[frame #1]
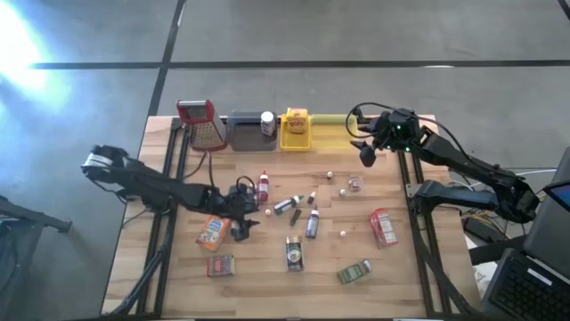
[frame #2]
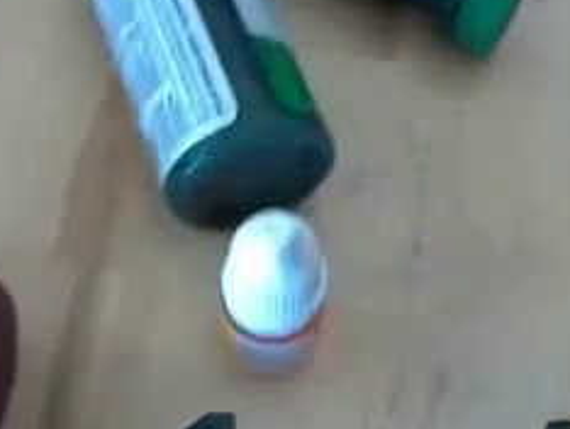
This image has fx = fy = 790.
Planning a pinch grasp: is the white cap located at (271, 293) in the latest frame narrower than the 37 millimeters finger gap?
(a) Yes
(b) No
a

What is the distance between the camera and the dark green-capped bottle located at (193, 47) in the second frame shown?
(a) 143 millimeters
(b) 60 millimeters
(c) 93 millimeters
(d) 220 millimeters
a

